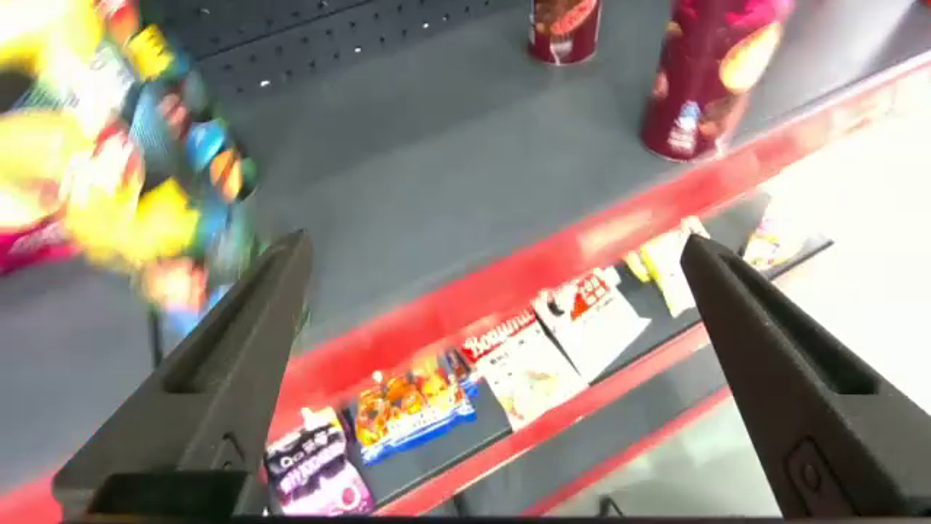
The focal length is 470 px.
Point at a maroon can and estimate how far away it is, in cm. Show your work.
Position in the image: (722, 31)
Edges: (661, 52), (749, 87)
Span in the image = sqrt((749 - 661)^2 + (87 - 52)^2) = 95 px
Physical span: about 6.2 cm
Distance from the camera = focal length * physical span / span in the image = 470 * 6.2 / 95 = 30.7 cm
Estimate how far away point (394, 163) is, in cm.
38.3
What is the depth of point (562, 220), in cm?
32.4
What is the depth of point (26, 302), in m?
0.344
